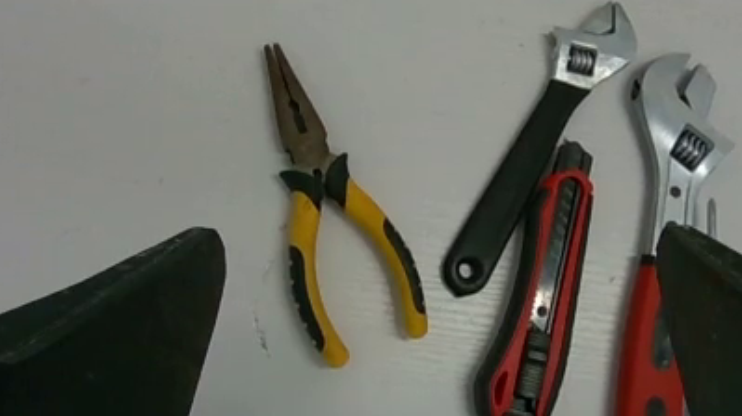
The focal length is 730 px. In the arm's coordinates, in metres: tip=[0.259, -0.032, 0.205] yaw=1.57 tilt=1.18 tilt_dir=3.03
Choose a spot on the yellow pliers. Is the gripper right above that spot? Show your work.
Yellow pliers: pixel (318, 175)
Spot straight below the gripper: (341, 316)
Gap right in the picture ≈ -0.015 m
Gap up in the picture ≈ 0.065 m
Picture right, in the arm's axes = (cos(yaw), sin(yaw)) = (cos(1.57), sin(1.57)) = (0.001, 1.000)
Picture up, in the arm's axes = (-sin(yaw), cos(yaw)) = (-1.000, 0.001)
Move = gap right * picture right + gap up * picture up = -0.015 * (0.001, 1.000) + 0.065 * (-1.000, 0.001) = (-0.065, -0.015) m
Goal = tip + move = (0.259, -0.032) + (-0.065, -0.015) = (0.194, -0.047) m
Distance to move = sqrt((-0.065)^2 + (-0.015)^2) = 0.067 m
Lined up (within 0.02 m)? 0.067 >= 0.02, so no
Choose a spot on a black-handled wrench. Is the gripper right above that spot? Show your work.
Black-handled wrench: pixel (592, 51)
Spot straight below the gripper: (341, 316)
Gap right in the picture ≈ 0.133 m
Gap up in the picture ≈ 0.147 m
Picture right, in the arm's axes = (cos(yaw), sin(yaw)) = (cos(1.57), sin(1.57)) = (0.001, 1.000)
Picture up, in the arm's axes = (-sin(yaw), cos(yaw)) = (-1.000, 0.001)
Move = gap right * picture right + gap up * picture up = 0.133 * (0.001, 1.000) + 0.147 * (-1.000, 0.001) = (-0.147, 0.133) m
Goal = tip + move = (0.259, -0.032) + (-0.147, 0.133) = (0.112, 0.101) m
Distance to move = sqrt((-0.147)^2 + 0.133^2) = 0.198 m
Lined up (within 0.02 m)? 0.198 >= 0.02, so no
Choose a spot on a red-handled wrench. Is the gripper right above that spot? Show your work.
Red-handled wrench: pixel (674, 95)
Spot straight below the gripper: (341, 316)
Gap right in the picture ≈ 0.179 m
Gap up in the picture ≈ 0.123 m
Picture right, in the arm's axes = (cos(yaw), sin(yaw)) = (cos(1.57), sin(1.57)) = (0.001, 1.000)
Picture up, in the arm's axes = (-sin(yaw), cos(yaw)) = (-1.000, 0.001)
Move = gap right * picture right + gap up * picture up = 0.179 * (0.001, 1.000) + 0.123 * (-1.000, 0.001) = (-0.123, 0.179) m
Goal = tip + move = (0.259, -0.032) + (-0.123, 0.179) = (0.136, 0.147) m
Distance to move = sqrt((-0.123)^2 + 0.179^2) = 0.217 m
Lined up (within 0.02 m)? 0.217 >= 0.02, so no
